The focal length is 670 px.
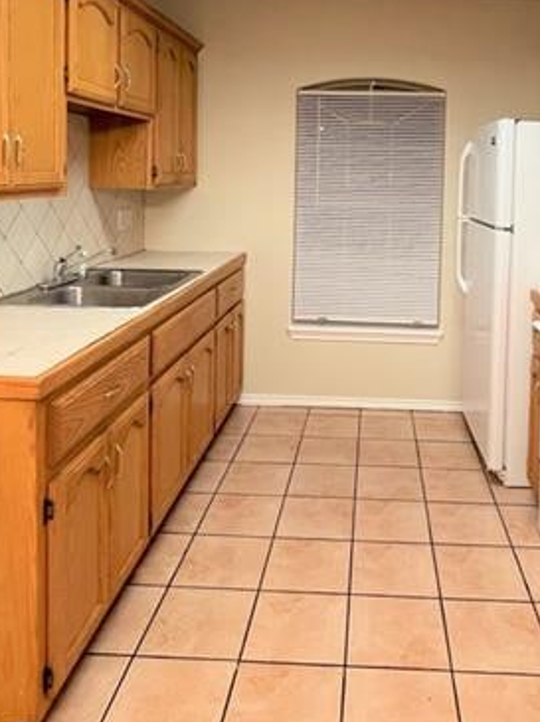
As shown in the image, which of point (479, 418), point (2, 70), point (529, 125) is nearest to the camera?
point (2, 70)

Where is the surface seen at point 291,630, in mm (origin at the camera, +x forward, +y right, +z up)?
(2325, 88, -792)

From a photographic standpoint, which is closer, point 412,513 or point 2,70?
point 2,70

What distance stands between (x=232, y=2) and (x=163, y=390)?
2.41 m

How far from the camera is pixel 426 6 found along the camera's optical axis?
11.3ft

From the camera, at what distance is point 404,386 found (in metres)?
4.10

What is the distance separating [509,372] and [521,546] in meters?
0.74

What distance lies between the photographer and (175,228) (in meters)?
4.06

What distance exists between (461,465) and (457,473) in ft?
0.30

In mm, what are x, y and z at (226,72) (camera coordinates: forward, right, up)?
(3750, -267, 1719)

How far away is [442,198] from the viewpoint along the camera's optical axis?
375 cm

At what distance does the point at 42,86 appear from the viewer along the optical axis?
2.07m

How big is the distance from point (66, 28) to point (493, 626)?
7.89 ft

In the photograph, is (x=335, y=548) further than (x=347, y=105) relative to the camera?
No

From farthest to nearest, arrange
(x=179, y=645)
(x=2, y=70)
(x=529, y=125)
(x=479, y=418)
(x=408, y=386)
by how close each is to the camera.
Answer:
(x=408, y=386)
(x=479, y=418)
(x=529, y=125)
(x=179, y=645)
(x=2, y=70)

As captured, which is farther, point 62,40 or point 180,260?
point 180,260

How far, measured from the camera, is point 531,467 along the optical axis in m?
3.04

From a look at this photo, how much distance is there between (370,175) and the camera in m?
3.80

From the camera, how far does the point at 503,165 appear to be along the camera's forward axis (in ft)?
9.03

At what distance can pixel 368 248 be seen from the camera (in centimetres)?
393

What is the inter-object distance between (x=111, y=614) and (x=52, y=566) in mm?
657

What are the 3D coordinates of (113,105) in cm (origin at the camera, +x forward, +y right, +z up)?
(262, -63, 104)

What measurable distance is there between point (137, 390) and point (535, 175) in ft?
6.14
